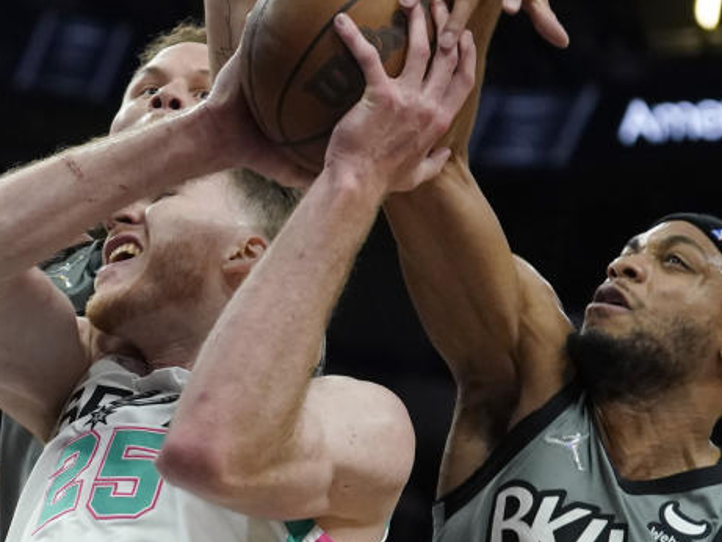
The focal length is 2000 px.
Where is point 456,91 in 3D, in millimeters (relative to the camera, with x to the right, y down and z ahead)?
(129, -243, 2727)

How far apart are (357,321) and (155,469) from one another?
1786 centimetres

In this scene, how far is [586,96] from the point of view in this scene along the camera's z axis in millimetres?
19226

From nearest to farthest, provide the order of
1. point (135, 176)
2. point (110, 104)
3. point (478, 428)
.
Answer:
point (135, 176) < point (478, 428) < point (110, 104)

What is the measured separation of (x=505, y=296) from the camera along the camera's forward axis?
3884 mm

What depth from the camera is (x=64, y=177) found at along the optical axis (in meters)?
2.70

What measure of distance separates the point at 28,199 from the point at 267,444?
48cm

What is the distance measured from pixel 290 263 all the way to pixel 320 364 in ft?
0.88

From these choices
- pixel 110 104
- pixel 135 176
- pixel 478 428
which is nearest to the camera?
pixel 135 176

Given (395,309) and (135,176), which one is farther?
(395,309)

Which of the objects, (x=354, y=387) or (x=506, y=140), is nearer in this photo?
(x=354, y=387)

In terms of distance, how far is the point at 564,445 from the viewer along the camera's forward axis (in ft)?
12.8

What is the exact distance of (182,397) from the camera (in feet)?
8.49

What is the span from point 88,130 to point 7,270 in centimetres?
1646

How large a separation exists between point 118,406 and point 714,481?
1.48 metres

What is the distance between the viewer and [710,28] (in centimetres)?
2092

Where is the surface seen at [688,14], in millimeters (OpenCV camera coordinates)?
(3433, -2685, 21234)

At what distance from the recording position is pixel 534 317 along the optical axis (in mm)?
3992

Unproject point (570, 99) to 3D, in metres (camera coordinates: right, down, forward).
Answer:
(2.00, -1.64, 19.25)

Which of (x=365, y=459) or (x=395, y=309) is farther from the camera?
(x=395, y=309)

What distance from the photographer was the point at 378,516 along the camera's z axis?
9.44 ft

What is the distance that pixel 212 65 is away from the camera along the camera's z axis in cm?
349

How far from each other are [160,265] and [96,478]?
385 millimetres
